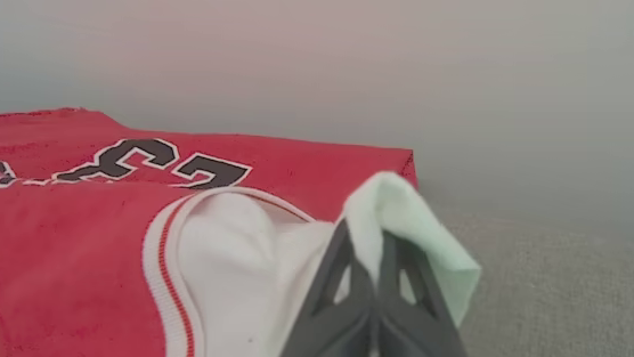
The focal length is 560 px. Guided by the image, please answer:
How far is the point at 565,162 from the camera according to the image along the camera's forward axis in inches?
17.01

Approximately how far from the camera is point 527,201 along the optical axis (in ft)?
1.551

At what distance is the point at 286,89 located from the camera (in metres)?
0.486

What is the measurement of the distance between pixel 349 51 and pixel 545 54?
0.479 ft

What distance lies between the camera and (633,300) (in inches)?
9.54

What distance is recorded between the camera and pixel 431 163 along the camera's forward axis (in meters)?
0.483

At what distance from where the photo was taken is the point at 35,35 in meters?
0.556

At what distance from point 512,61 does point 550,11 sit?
45 millimetres

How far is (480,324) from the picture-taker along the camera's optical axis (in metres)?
0.245

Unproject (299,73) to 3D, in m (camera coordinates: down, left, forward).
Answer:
(-0.087, 0.013, 0.468)

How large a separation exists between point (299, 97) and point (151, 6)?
14.1cm

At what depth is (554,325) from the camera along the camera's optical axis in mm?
240

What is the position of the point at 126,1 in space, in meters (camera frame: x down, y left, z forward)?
(-0.148, 0.158, 0.481)

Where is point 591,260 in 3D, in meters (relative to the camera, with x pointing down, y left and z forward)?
(0.040, -0.135, 0.263)

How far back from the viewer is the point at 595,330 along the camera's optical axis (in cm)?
23.5
